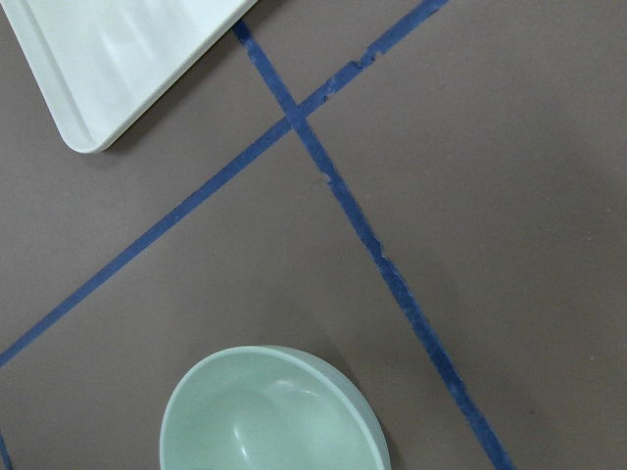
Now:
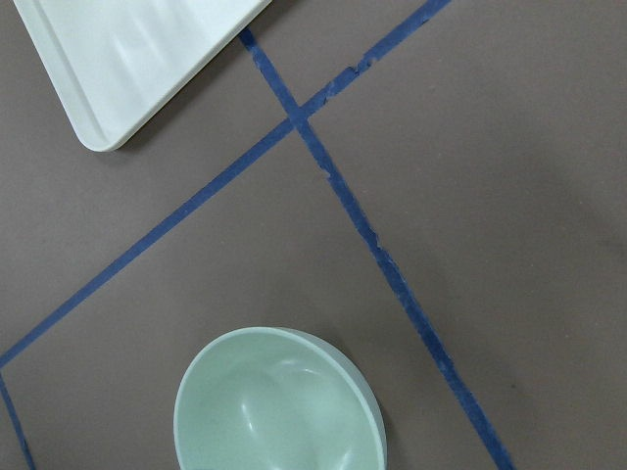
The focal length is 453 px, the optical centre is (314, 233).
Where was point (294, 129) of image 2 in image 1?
[292, 129]
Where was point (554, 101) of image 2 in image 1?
[577, 98]
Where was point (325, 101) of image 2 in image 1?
[325, 98]
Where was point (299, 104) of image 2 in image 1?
[297, 102]
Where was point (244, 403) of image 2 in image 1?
[237, 426]
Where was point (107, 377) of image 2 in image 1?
[93, 393]
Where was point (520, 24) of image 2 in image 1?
[540, 14]
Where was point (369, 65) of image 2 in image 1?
[373, 59]
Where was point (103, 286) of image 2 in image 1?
[89, 296]
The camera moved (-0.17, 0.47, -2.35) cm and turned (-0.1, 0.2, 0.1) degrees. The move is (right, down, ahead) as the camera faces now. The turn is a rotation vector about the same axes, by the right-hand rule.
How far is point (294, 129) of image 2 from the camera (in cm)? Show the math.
In image 1: (292, 129)
Lens distortion: small
Corrected for the turn = (292, 129) rotated by (0.1, -0.2, -0.1) degrees = (290, 128)
Disparity in x = 290 - 294 = -4 px, too small to triangulate
Depth by eye ≈ 31.0 cm
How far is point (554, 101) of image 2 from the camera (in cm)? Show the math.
In image 1: (577, 98)
Lens distortion: small
Corrected for the turn = (577, 98) rotated by (0.1, -0.2, -0.1) degrees = (575, 97)
Disparity in x = 575 - 554 = 21 px
Pixels from centre = 575 - 314 = 261 px
Depth = (focal length * move right - pixels from centre * move ahead) / disparity = (453 * (-0.17) - 261 * (-2.35)) / 21 = (-77.01 - (-613.35)) / 21 = 536.34 / 21 = 25.5 cm
